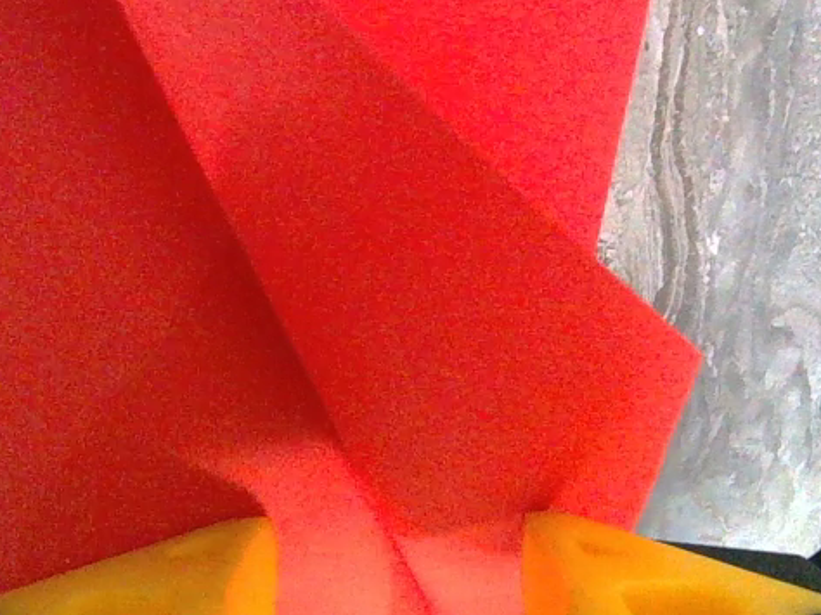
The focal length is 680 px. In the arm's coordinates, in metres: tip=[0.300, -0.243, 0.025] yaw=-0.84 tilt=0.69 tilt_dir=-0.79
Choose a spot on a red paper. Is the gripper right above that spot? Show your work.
Red paper: at (101, 394)
Spot straight below the gripper: (371, 530)
Offset right in the image ≈ -0.030 m
Offset up in the image ≈ 0.034 m
Image right, in the arm's axes = (cos(yaw), sin(yaw)) = (cos(-0.84), sin(-0.84)) = (0.667, -0.745)
Image up, in the arm's axes = (-sin(yaw), cos(yaw)) = (0.745, 0.667)
Move = offset right · image right + offset up · image up = -0.030 · (0.667, -0.745) + 0.034 · (0.745, 0.667) = (0.005, 0.045) m
Target = tip + move = (0.300, -0.243) + (0.005, 0.045) = (0.305, -0.198) m
Length of the move = √(0.005² + 0.045²) = 0.045 m
Lined up (within 0.02 m)? 0.045 ≥ 0.02, so no
